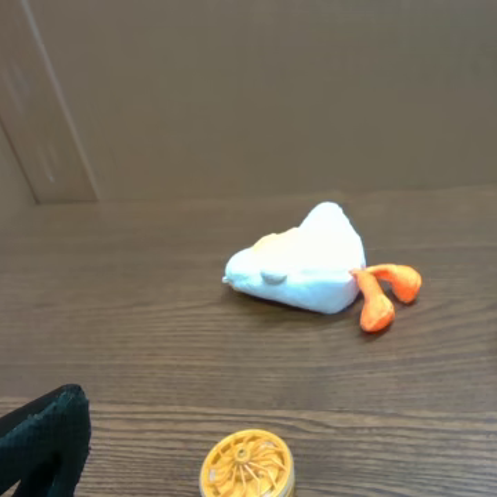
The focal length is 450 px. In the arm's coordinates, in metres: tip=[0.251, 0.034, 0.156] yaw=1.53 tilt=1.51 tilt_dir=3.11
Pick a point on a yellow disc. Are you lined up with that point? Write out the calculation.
Yellow disc: at (249, 461)
Spot straight below the gripper: below the picture
Error right in the picture ≈ -0.047 m
Error up in the picture ≈ 0.089 m
Picture right, in the arm's axes = (cos(yaw), sin(yaw)) = (cos(1.53), sin(1.53)) = (0.041, 0.999)
Picture up, in the arm's axes = (-sin(yaw), cos(yaw)) = (-0.999, 0.041)
Move = error right × picture right + error up × picture up = -0.047 × (0.041, 0.999) + 0.089 × (-0.999, 0.041) = (-0.091, -0.043) m
Target = tip + move = (0.251, 0.034) + (-0.091, -0.043) = (0.160, -0.009) m
Length of the move = √((-0.091)² + (-0.043)²) = 0.101 m
Lined up (within 0.02 m)? 0.101 ≥ 0.02, so no
